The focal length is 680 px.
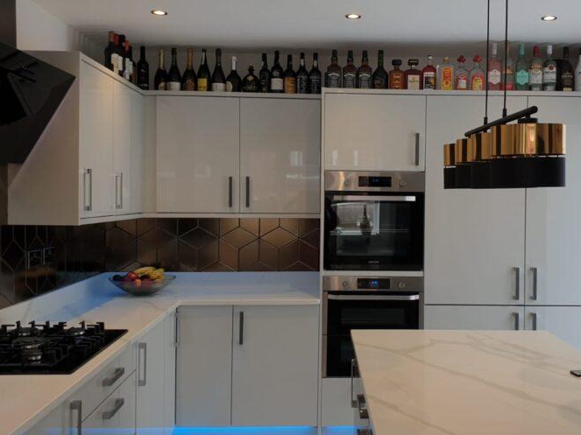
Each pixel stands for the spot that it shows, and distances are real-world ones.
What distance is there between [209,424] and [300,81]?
2.17 metres

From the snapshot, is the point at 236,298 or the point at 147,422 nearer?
the point at 147,422

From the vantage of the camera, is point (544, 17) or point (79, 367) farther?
point (544, 17)

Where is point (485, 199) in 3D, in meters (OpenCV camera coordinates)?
(1.17, -0.10, 3.96)

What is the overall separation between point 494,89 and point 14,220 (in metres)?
2.75

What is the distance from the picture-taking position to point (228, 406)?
13.4ft

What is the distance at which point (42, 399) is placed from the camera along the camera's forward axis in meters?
2.08

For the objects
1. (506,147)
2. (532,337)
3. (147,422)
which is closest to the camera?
(506,147)

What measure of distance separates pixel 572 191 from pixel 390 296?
1.26 meters

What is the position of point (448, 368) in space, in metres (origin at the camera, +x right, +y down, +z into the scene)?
(0.55, 0.53, 2.33)

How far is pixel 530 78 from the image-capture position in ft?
13.1

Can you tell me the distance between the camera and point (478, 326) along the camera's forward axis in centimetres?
400

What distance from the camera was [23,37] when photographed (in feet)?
10.5

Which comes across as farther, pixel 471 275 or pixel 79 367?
pixel 471 275

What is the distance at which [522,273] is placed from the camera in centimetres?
397

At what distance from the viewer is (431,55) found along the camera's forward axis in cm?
438

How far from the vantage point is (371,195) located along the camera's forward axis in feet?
13.3

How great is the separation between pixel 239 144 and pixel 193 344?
1253 mm

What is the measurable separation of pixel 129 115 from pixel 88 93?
2.35 ft

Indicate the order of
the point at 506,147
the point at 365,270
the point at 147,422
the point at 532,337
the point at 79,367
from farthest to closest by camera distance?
the point at 365,270, the point at 147,422, the point at 532,337, the point at 79,367, the point at 506,147

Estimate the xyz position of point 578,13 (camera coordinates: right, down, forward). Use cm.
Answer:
(144, -102, 329)

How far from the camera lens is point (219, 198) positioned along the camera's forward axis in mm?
4276

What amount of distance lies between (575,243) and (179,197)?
8.01ft
